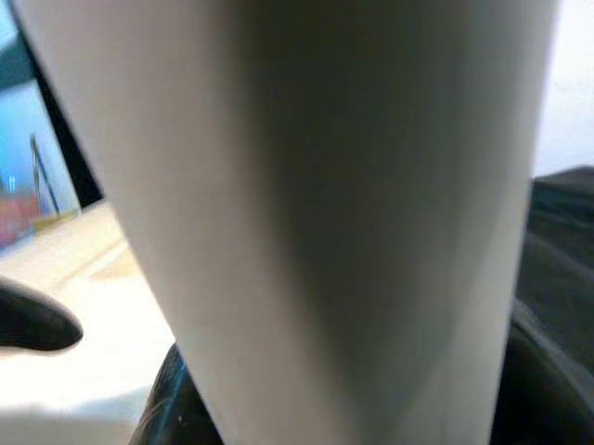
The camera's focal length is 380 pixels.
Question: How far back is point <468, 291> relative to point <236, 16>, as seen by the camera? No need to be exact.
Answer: 2 cm

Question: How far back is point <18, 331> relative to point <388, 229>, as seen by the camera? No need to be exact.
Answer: 10 cm

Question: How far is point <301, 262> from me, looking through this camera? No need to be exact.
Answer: 5 cm

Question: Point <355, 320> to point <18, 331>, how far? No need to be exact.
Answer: 16 cm

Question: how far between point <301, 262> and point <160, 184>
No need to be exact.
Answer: 2 cm

